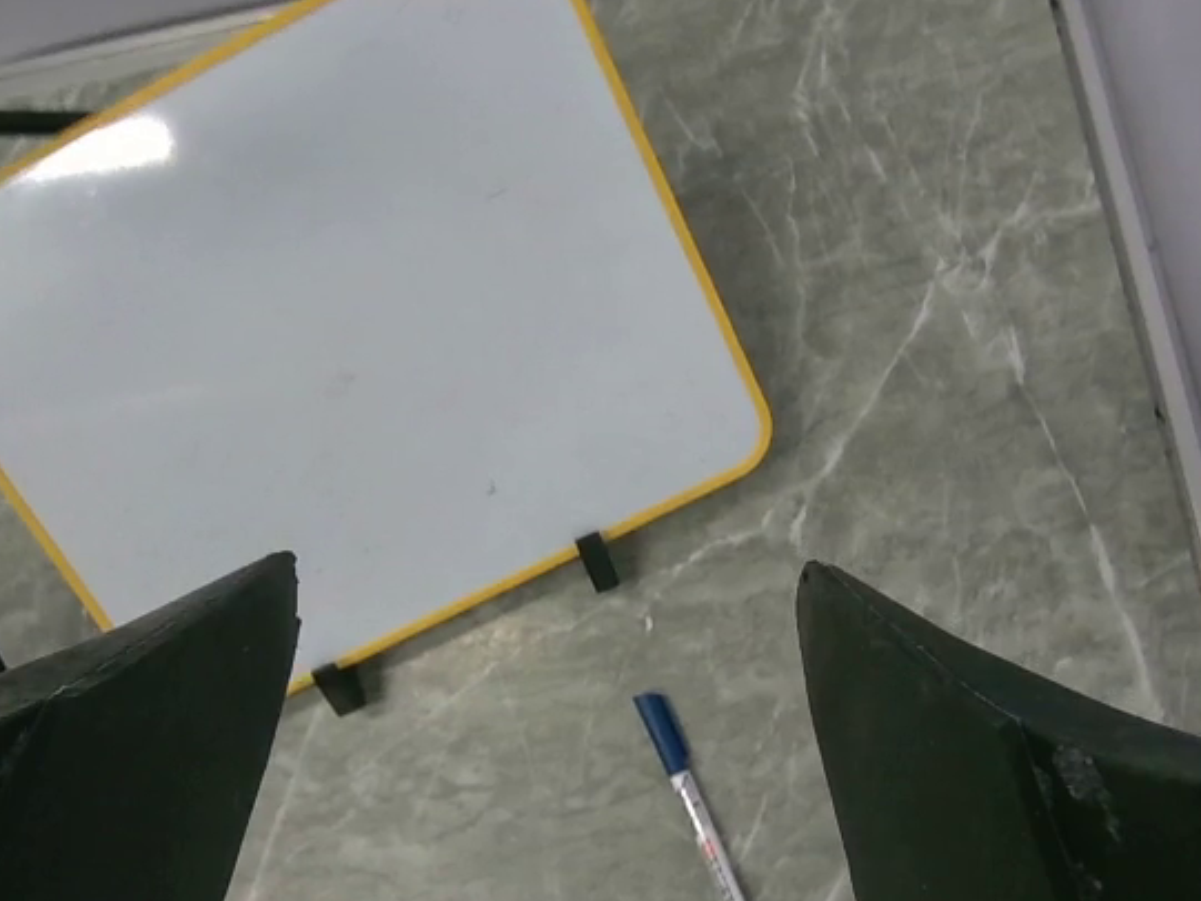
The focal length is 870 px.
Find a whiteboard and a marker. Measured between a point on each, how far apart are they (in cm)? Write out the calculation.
Whiteboard: at (354, 300), depth ≈ 40.0 cm
Marker: at (655, 711), depth ≈ 43.1 cm
Offset in the image plane ≈ 24.3 cm
Depth offset = 43.1 - 40.0 = 3.1 cm
Straight-line distance = √(offset in the image plane² + depth offset²) = √(24.3² + 3.1²) = 24.5 cm
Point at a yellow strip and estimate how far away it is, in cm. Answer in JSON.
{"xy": [458, 606], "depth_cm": 44.3}
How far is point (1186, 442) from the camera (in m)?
0.42
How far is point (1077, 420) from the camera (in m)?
0.43
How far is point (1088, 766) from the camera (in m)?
0.07
